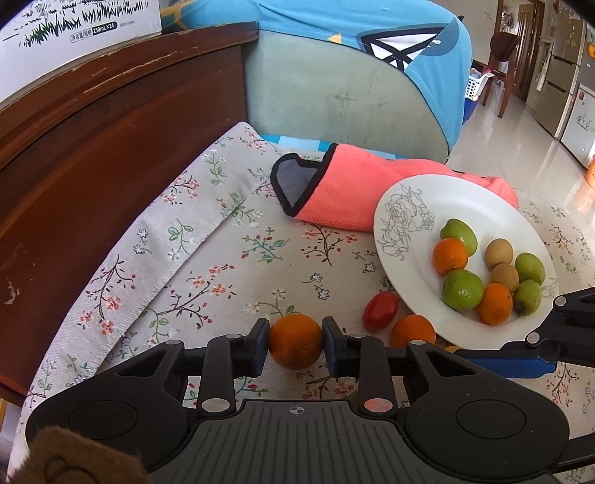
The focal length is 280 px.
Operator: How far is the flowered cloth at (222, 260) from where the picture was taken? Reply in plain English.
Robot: About 8.8 in from the camera.
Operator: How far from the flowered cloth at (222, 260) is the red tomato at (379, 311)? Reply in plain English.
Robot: That's roughly 5.1 in.
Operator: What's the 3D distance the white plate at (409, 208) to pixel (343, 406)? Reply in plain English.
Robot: Just about 8.7 in.
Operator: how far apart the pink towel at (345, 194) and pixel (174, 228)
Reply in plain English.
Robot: Close to 6.2 in.
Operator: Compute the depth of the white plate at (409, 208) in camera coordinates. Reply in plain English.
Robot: Around 9.5 in.
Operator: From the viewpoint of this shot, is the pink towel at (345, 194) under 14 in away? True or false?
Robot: true
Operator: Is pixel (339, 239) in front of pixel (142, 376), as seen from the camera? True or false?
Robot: false
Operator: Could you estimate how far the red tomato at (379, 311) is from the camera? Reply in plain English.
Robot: I'd say 6.9 in.
